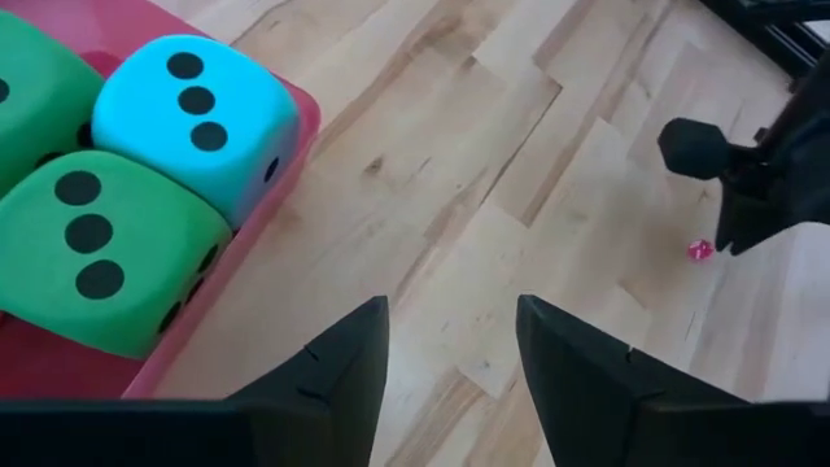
Do I correct left or right to get aligned with the dice located at (197, 114)? left
What forward distance along the approach axis separates the fingertips from the dice located at (197, 114) in cm? 12.1 centimetres
Tool frame: the dice located at (197, 114)'s up/down offset from the tool axis in cm? 4.2 centimetres up
